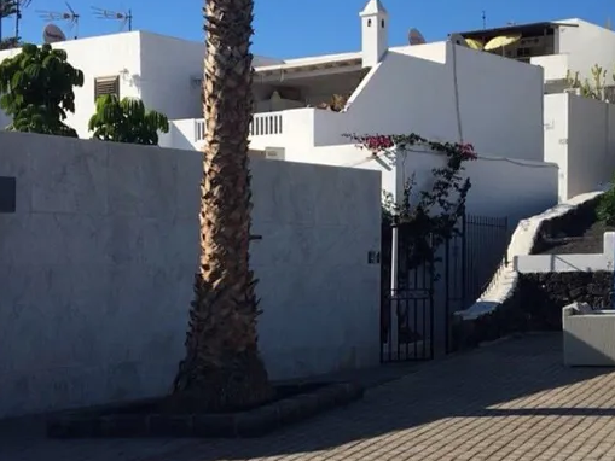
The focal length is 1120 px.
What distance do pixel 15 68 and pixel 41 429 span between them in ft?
49.9

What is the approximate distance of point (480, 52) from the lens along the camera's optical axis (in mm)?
31357

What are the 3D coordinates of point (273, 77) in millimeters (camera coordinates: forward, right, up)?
(34360, -963, 4566)

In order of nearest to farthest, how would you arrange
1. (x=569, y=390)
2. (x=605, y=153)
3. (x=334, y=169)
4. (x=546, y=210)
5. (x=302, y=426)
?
(x=302, y=426) → (x=569, y=390) → (x=334, y=169) → (x=546, y=210) → (x=605, y=153)

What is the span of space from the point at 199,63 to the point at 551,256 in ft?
50.0

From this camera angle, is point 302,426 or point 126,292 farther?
point 126,292

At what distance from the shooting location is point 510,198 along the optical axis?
26.1 m

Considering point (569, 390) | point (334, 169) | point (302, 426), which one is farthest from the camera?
point (334, 169)

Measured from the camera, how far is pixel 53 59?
85.0ft

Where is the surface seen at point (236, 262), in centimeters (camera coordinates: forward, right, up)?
(1195, -73, -34)

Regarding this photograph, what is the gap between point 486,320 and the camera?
20.1 meters

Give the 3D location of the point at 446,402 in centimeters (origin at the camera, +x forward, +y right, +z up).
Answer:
(1322, 165, -205)

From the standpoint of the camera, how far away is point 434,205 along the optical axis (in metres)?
21.7

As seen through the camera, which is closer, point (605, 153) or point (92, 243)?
point (92, 243)

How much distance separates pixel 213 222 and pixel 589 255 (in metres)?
10.6

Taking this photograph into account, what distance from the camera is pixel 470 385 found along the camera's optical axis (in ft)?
48.2

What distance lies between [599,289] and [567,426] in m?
9.68

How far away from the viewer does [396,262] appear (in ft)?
66.5

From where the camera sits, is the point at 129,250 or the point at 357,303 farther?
the point at 357,303

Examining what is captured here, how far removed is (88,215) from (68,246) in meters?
0.47

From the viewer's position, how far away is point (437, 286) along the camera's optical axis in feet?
72.1

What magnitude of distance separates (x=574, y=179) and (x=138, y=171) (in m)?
18.8

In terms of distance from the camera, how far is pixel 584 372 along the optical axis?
1581cm
